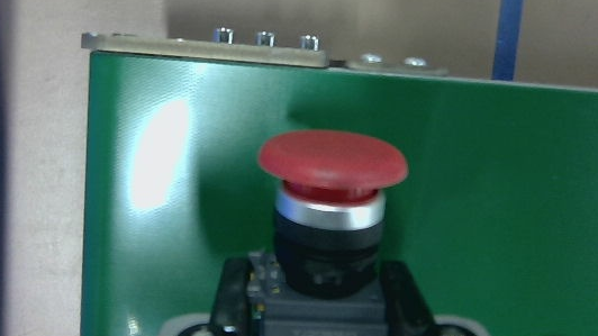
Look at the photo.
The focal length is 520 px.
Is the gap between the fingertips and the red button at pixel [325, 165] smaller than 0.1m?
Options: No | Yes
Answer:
Yes
